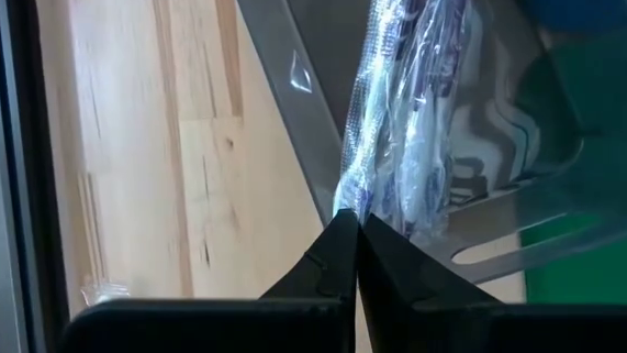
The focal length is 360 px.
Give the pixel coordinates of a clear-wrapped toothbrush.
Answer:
(393,135)

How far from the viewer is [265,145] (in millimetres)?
220

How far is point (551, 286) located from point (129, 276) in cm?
26.3

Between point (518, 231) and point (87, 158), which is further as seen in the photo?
point (87, 158)

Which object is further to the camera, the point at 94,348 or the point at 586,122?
the point at 586,122

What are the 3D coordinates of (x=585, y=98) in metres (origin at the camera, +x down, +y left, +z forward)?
(-0.042, -0.146, 0.184)

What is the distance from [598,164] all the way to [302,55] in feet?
0.57

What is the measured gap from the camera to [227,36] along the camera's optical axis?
0.22 m

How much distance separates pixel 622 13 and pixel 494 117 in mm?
80

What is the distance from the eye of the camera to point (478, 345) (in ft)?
0.13

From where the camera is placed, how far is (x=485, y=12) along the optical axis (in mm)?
187

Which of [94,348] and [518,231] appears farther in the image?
[518,231]

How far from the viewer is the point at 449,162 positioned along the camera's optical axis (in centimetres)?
19.4

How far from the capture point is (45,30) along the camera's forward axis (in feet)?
0.79

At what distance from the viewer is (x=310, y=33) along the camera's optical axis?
0.21 metres

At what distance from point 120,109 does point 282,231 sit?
0.13 metres

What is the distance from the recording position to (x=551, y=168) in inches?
7.45

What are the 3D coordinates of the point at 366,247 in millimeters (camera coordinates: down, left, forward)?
(17, -13, 86)
